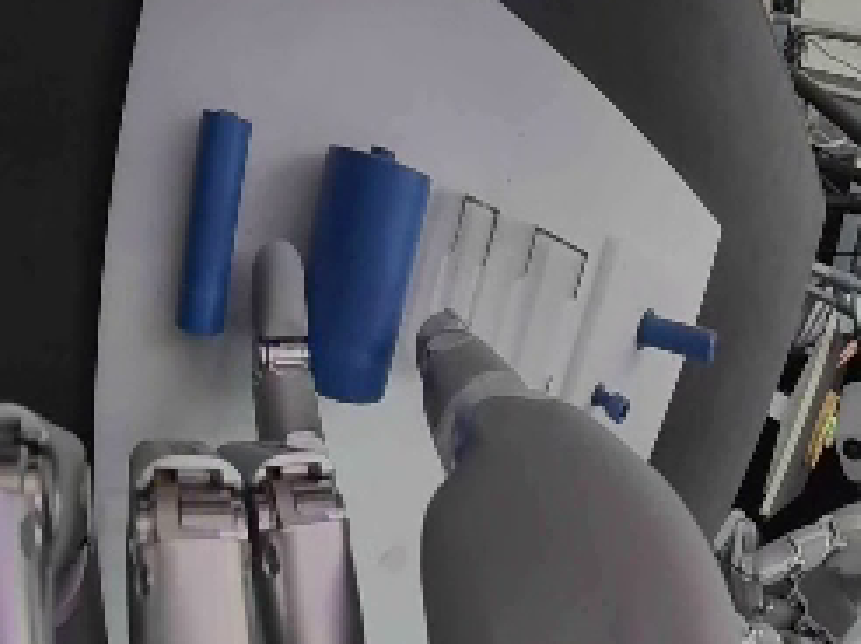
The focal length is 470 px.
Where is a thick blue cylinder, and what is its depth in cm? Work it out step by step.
Location: (369, 218)
Opposite edges: (309, 264), (408, 284)
Size in pixels = sqrt((408 - 309)^2 + (284 - 264)^2) = 101 px
True size ≈ 2.9 cm
Depth = focal length * true size / size in pixels = 470 * 2.9 / 101 = 13.5 cm
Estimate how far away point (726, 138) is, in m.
0.272
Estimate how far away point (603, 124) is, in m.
0.198
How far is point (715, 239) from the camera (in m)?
0.294
